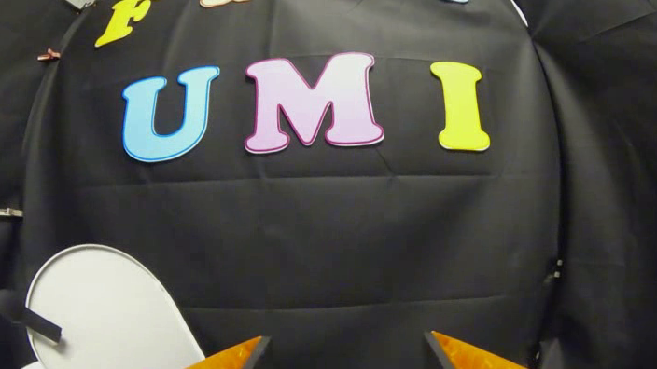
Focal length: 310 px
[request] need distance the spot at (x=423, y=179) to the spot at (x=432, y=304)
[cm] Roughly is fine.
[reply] 38 cm
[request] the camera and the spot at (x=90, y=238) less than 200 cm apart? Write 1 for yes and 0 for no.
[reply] 1
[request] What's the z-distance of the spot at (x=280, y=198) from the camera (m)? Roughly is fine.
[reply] 0.75 m
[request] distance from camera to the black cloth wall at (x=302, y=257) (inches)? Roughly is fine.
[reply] 29 in
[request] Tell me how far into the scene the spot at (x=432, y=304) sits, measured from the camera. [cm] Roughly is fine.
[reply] 71 cm
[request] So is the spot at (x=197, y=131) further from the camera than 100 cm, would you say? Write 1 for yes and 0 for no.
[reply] 0
